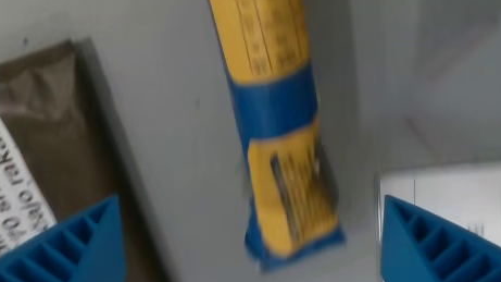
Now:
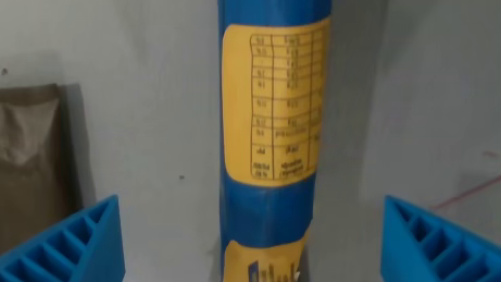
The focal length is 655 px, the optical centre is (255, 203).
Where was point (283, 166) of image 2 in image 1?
[277, 55]
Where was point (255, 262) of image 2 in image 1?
[275, 155]
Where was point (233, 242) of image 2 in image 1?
[251, 140]
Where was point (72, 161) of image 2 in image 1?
[99, 109]
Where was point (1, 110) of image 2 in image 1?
[30, 75]
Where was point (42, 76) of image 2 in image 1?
[58, 37]
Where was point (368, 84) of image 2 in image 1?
out of view
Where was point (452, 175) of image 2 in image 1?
[440, 41]
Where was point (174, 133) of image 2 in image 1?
[181, 62]
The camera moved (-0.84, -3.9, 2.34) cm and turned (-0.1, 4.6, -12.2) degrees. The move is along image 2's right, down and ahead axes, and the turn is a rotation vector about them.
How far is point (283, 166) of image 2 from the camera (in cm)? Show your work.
In image 1: (277, 55)
Lens distortion: small
Without the rotation = (277, 55) rotated by (0.1, -4.6, 12.2) degrees = (256, 56)
Shift in y = 56 − 166 = -110 px
Pixels from centre = 56 − 203 = -147 px
Depth = (focal length × move down − pixels from centre × move ahead) / shift = (655 × (-3.9) − (-147) × 2.34) / (-110) = (-2554.5 − (-343.98)) / (-110) = -2210.52 / (-110) = 20.1 cm
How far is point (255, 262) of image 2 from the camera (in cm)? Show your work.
In image 1: (275, 155)
Lens distortion: small
Without the rotation = (275, 155) rotated by (0.1, -4.6, 12.2) degrees = (233, 154)
Shift in y = 154 − 262 = -108 px
Pixels from centre = 154 − 203 = -49 px
Depth = (focal length × move down − pixels from centre × move ahead) / shift = (655 × (-3.9) − (-49) × 2.34) / (-108) = (-2554.5 − (-114.66)) / (-108) = -2439.84 / (-108) = 22.6 cm
